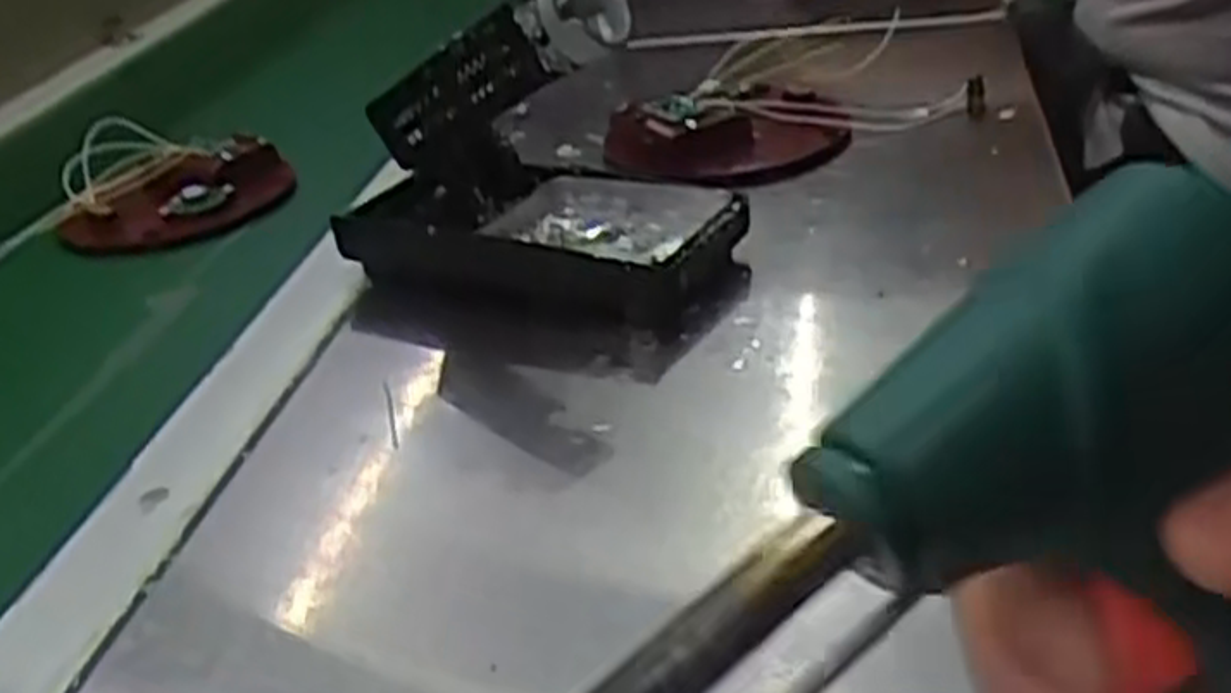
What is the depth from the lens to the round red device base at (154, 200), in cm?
65.2
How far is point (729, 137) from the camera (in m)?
0.61
